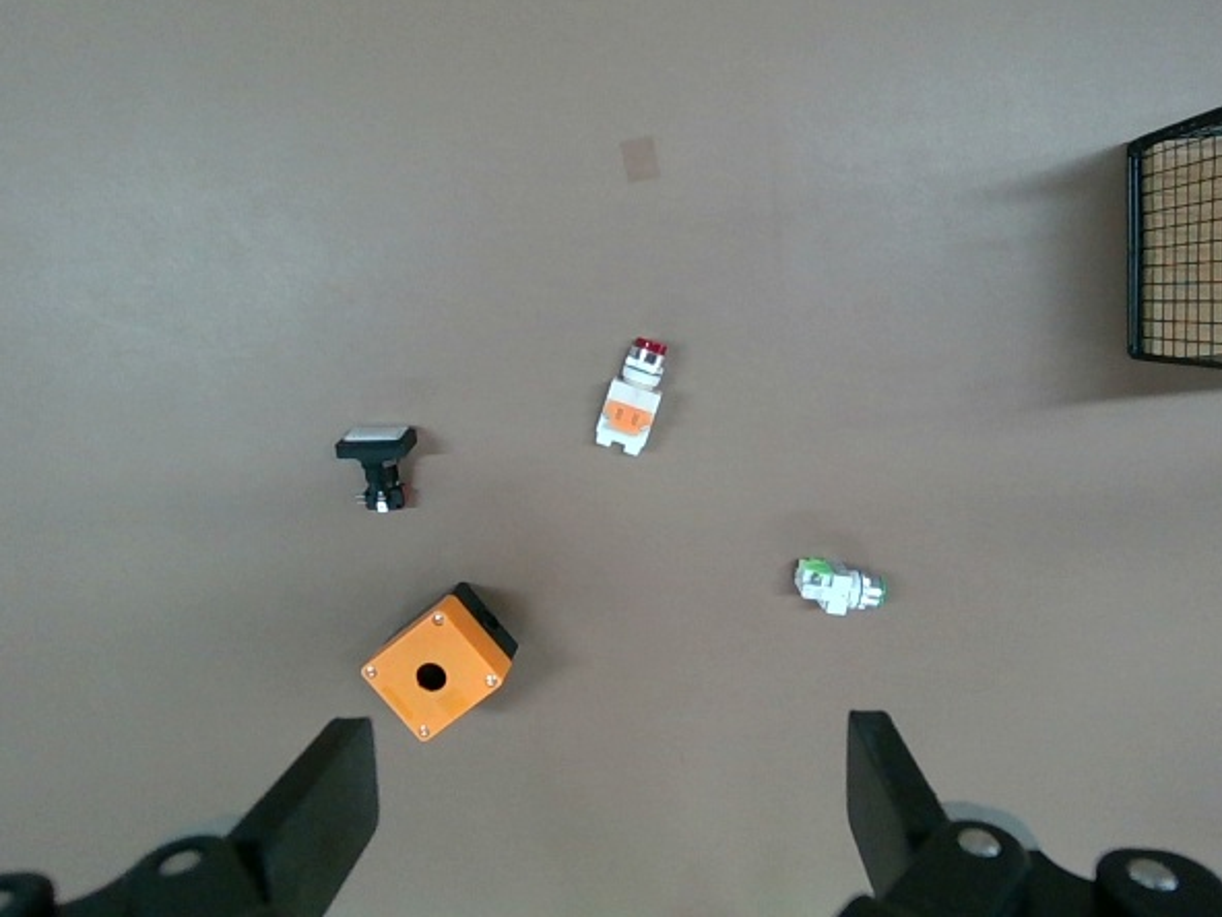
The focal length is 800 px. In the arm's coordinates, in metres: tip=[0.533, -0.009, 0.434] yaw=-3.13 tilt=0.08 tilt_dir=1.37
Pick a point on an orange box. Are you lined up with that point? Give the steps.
Orange box: pixel (451, 657)
Where the gripper would land: (662, 416)
Error right in the image ≈ -0.152 m
Error up in the image ≈ -0.160 m
Image right, in the arm's axes = (cos(yaw), sin(yaw)) = (cos(-3.13), sin(-3.13)) = (-1.000, -0.012)
Image up, in the arm's axes = (-sin(yaw), cos(yaw)) = (0.012, -1.000)
Move = error right × image right + error up × image up = -0.152 × (-1.000, -0.012) + (-0.160) × (0.012, -1.000) = (0.150, 0.162) m
Target = tip + move = (0.533, -0.009) + (0.150, 0.162) = (0.683, 0.153) m
Distance to move = √(0.150² + 0.162²) = 0.221 m
Lined up (within 0.02 m)? 0.221 ≥ 0.02, so no
